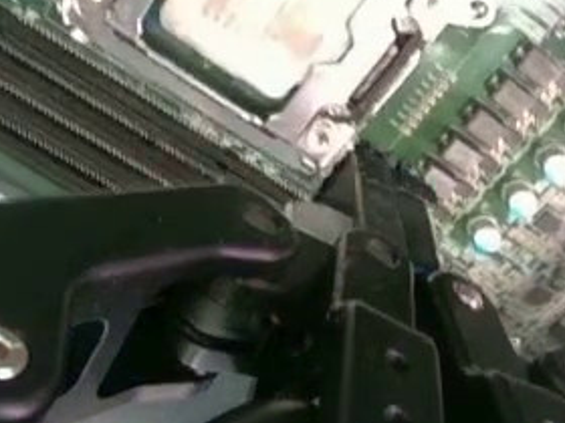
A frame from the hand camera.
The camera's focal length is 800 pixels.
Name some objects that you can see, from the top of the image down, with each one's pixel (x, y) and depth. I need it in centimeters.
1. cylindrical capacitor: [523, 202], 22.4 cm
2. cylindrical capacitor: [487, 238], 23.0 cm

